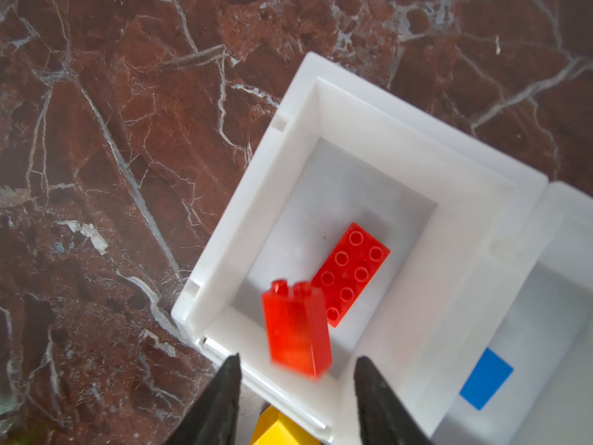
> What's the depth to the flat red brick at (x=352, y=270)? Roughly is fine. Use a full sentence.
From the viewpoint of this photo, the flat red brick at (x=352, y=270) is 172 mm away.
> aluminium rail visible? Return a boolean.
False
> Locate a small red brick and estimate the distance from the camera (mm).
(x=296, y=331), 128 mm
